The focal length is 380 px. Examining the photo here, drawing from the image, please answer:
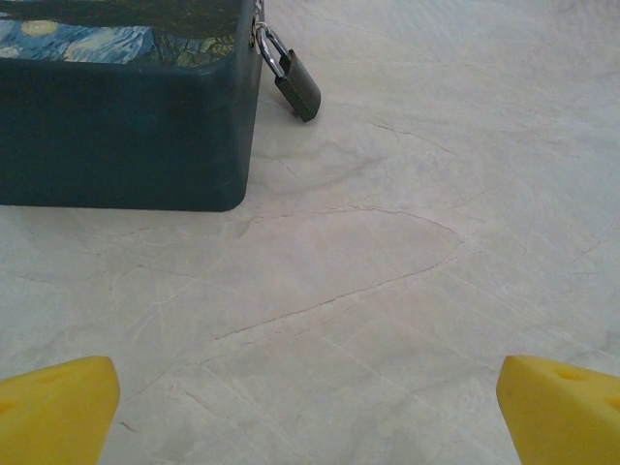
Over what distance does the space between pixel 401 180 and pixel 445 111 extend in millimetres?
68

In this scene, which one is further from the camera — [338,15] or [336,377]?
[338,15]

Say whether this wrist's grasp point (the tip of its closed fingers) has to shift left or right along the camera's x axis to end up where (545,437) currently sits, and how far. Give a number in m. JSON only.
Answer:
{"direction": "right", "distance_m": 0.048}

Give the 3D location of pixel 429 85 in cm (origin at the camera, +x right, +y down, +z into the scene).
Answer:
(8.1, -9.6, 24.6)

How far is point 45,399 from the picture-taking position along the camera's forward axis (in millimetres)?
70

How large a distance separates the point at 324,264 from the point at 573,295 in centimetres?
10.8

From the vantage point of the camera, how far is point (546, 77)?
10.13 inches

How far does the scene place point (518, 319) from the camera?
15.5 centimetres

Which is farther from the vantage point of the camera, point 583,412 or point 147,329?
point 147,329

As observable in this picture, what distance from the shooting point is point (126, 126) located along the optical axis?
0.135 m

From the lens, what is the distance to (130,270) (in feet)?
0.527

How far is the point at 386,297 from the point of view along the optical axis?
6.23 inches

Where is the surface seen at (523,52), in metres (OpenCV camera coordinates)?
(0.160, -0.132, 0.274)

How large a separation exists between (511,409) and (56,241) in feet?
0.594

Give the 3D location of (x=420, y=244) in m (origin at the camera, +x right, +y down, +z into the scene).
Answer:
(0.053, 0.005, 0.174)

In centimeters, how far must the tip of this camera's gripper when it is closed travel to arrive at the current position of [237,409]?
5.2

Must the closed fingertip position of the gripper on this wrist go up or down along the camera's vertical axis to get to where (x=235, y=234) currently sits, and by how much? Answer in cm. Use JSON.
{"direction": "up", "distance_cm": 3.5}

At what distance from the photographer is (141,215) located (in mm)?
178

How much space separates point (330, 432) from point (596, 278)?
13.6cm

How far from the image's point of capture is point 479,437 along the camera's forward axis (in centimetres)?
13.0

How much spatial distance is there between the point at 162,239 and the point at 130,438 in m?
0.080

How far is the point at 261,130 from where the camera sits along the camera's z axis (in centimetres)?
21.4

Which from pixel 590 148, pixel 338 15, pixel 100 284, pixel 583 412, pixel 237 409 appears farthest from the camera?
pixel 338 15

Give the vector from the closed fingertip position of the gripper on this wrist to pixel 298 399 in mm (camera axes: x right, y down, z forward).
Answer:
(-3, 24, 41)

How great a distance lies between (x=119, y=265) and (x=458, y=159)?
0.585 feet

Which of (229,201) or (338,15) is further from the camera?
(338,15)

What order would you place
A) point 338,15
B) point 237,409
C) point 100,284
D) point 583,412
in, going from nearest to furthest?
point 583,412, point 237,409, point 100,284, point 338,15
